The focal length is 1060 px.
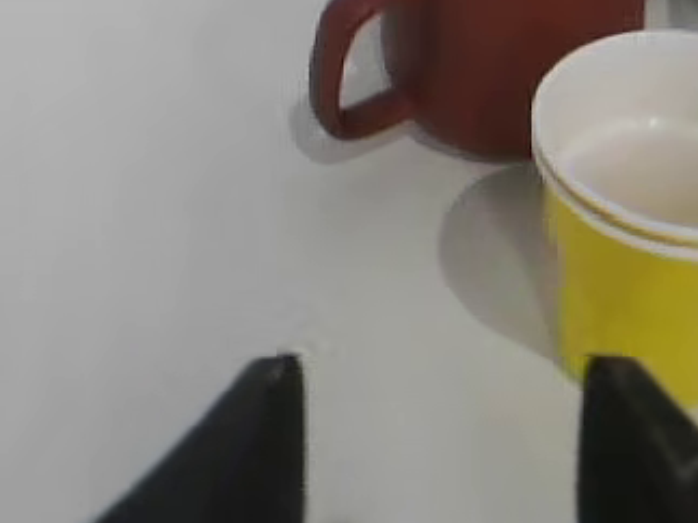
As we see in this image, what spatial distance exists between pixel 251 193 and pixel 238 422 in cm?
25.4

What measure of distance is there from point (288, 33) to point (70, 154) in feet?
0.32

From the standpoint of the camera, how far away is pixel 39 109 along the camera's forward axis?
38.7cm

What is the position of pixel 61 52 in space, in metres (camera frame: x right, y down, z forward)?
(-0.110, -0.080, 0.410)

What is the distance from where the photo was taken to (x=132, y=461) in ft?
0.94

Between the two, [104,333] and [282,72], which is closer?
[104,333]

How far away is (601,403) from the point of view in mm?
108

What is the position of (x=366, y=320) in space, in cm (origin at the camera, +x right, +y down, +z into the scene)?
(0.5, 1.7, 31.4)

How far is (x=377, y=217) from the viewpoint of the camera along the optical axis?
342mm

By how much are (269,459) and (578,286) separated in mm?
176

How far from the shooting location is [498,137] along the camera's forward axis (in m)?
0.34

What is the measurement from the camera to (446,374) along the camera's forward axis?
0.30 m

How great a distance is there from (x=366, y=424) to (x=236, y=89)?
0.500 feet

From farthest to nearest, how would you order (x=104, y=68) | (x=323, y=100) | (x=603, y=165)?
1. (x=104, y=68)
2. (x=323, y=100)
3. (x=603, y=165)

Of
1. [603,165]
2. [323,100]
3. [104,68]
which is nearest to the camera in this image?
[603,165]

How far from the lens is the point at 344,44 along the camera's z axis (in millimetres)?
317

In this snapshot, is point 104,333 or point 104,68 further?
point 104,68

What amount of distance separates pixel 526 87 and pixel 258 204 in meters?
0.10

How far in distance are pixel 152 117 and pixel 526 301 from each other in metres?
0.15

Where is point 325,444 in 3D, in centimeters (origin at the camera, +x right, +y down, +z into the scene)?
(-0.6, 4.8, 28.8)

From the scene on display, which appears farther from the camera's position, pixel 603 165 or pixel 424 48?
pixel 424 48

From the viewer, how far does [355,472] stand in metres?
0.28

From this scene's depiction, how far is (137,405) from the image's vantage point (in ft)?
0.98
